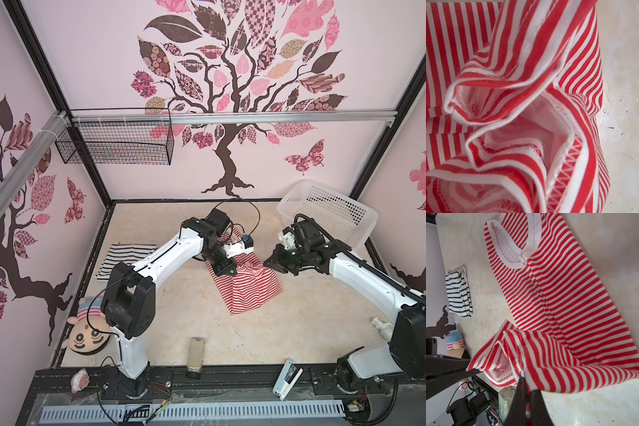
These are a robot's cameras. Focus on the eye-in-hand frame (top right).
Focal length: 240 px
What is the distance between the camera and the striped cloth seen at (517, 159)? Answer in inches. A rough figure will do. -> ~3 in
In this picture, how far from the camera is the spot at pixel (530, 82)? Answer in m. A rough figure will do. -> ~0.10 m
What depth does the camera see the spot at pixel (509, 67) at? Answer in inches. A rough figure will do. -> ~4 in
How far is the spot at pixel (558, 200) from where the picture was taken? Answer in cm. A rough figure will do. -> ~9 cm
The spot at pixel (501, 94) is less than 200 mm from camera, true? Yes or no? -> Yes
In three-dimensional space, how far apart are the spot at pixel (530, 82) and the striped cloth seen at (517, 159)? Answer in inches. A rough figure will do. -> ~1 in
